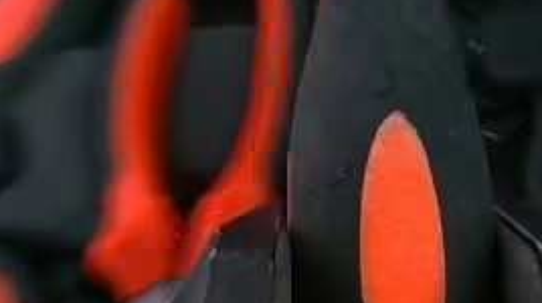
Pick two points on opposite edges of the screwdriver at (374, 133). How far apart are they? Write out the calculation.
Actual size ≈ 2.1 cm
Opposite edges: (292, 135), (480, 131)
Apparent size = √((480 - 292)² + (135 - 131)²) = 188 px
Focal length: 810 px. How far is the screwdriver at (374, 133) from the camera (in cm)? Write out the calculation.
Depth = focal length · actual size / apparent size = 810 · 2.1 / 188 = 9.0 cm
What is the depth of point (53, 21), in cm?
20.4
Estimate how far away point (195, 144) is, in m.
0.19
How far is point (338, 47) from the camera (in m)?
0.09
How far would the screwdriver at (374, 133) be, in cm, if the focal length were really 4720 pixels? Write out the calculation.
Depth = focal length · actual size / apparent size = 4720 · 2.1 / 188 = 52.7 cm
